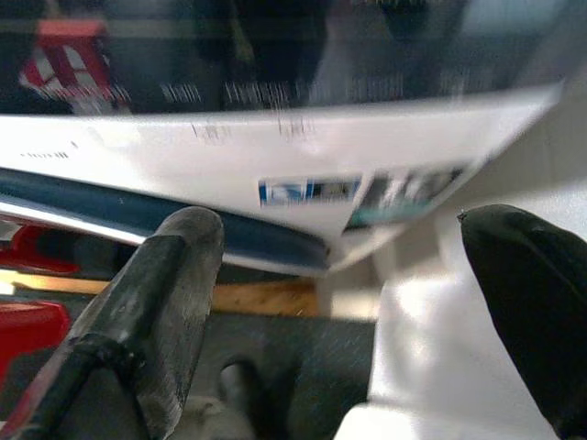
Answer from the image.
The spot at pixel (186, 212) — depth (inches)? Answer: About 3.7 in from the camera.
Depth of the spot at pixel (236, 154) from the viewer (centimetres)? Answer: I'd estimate 14.9 cm.
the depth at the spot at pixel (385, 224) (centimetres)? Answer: The spot at pixel (385, 224) sits about 24.2 cm away.
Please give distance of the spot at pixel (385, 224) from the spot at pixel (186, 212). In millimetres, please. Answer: The distance is about 172 mm.
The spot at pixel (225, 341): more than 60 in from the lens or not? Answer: no
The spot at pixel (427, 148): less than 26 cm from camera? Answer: yes
